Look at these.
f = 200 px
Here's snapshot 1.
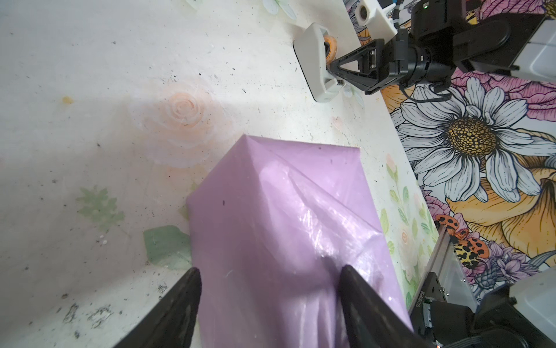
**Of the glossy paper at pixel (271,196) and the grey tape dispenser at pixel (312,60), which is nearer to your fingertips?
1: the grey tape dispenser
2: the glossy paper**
2

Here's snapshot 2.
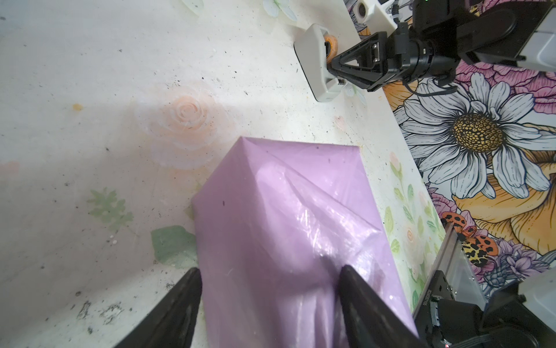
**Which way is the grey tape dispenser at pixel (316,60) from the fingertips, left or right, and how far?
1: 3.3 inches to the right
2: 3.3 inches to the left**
1

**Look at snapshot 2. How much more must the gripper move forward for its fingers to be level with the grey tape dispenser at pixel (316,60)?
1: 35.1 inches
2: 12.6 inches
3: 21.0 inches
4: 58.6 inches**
2

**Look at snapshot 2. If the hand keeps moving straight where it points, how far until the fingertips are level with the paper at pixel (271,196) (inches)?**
0.5 inches

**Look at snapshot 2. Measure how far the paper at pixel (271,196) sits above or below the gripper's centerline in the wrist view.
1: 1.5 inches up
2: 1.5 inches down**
1

